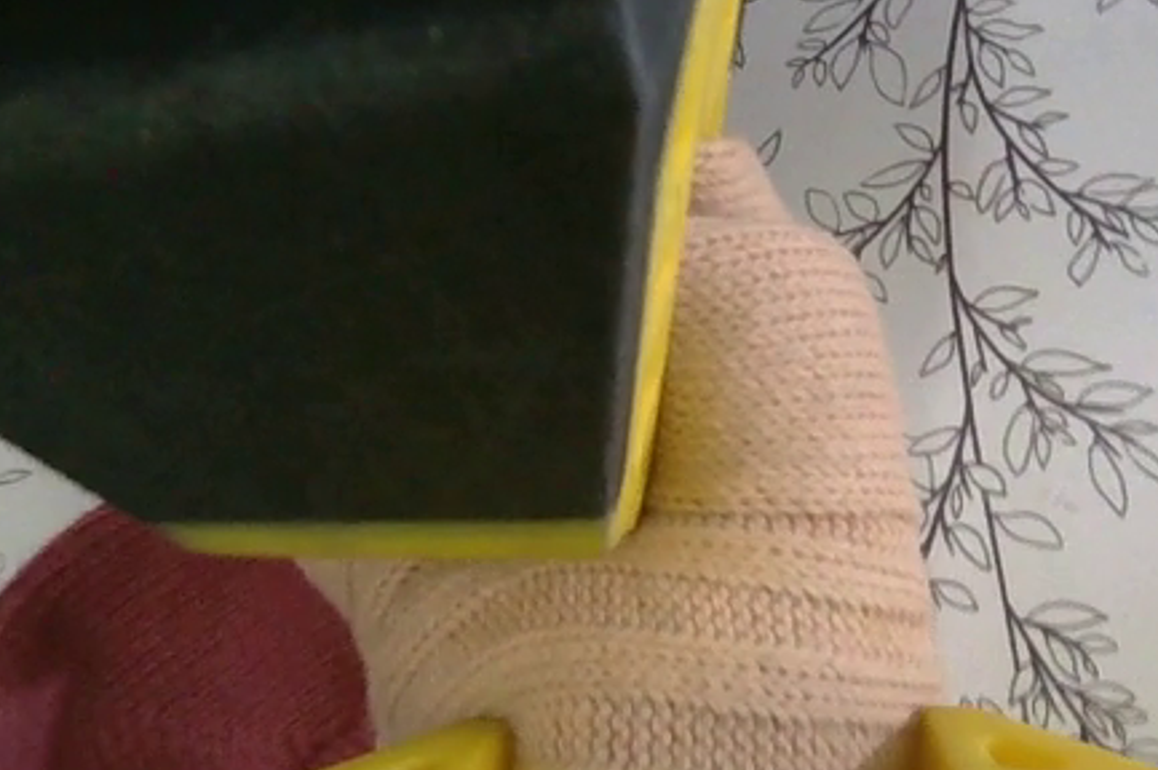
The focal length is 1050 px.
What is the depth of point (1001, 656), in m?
0.11
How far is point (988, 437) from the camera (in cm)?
11.8
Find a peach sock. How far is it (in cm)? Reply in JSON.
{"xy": [752, 626], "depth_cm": 8.4}
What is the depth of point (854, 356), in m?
0.09
